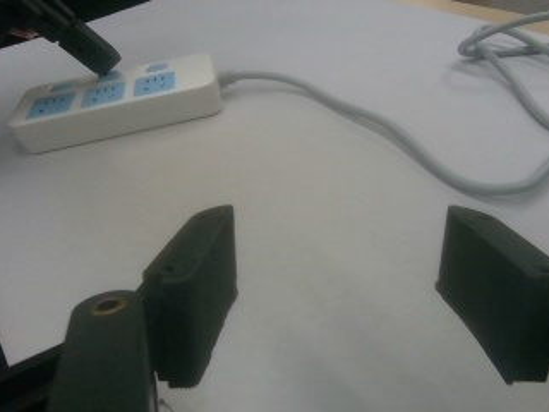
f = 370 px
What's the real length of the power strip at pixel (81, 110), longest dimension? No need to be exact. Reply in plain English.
My estimate is 16 cm.
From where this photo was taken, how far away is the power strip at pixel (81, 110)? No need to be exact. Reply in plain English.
The power strip at pixel (81, 110) sits about 29 cm away.
